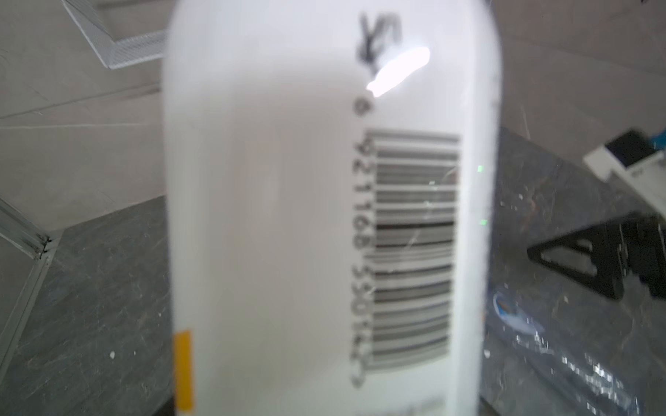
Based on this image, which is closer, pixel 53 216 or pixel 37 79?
pixel 37 79

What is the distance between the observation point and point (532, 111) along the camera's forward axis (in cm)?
65.9

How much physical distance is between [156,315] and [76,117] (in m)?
0.39

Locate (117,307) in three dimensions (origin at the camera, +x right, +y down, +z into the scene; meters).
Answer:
(-0.358, 0.154, 0.410)

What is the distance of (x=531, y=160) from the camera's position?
0.58 metres

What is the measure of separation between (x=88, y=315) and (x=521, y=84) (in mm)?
1053

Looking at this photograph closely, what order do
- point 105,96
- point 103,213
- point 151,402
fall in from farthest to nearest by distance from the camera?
point 103,213 > point 105,96 > point 151,402

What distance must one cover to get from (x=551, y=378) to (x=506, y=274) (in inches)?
5.20

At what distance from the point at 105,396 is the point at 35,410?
0.09 metres

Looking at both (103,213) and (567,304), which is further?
(103,213)

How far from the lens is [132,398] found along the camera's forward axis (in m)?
0.33

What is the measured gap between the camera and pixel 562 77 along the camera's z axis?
1.896 feet

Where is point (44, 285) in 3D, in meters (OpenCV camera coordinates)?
(-0.523, 0.132, 0.443)

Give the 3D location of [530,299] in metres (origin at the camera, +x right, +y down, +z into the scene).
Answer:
(0.297, 0.128, 0.385)

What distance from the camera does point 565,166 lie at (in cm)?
56.8

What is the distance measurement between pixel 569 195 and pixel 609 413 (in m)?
0.36

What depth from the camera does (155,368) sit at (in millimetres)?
352

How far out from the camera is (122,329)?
38.7cm

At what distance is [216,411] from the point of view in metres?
0.05

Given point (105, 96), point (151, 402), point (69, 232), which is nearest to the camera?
point (151, 402)

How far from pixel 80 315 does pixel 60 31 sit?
17.08 inches

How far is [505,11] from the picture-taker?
2.057 feet

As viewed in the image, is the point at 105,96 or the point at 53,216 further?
the point at 53,216
